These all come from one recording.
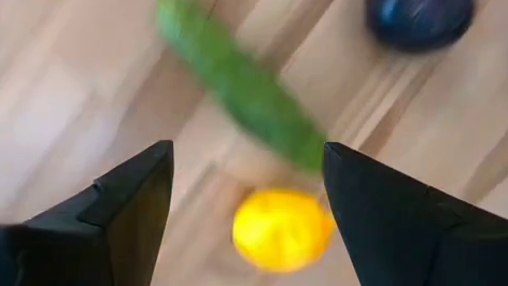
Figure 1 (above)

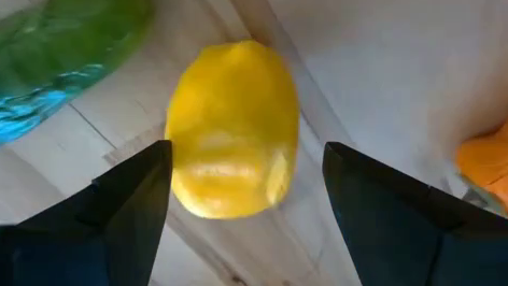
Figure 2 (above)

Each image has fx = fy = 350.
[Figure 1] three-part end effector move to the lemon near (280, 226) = 27 millimeters right; 103 millimeters down; 90 millimeters forward
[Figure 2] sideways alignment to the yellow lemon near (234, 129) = 7 millimeters left
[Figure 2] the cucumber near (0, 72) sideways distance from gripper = 78 millimeters left
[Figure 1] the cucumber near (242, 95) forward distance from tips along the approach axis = 117 millimeters
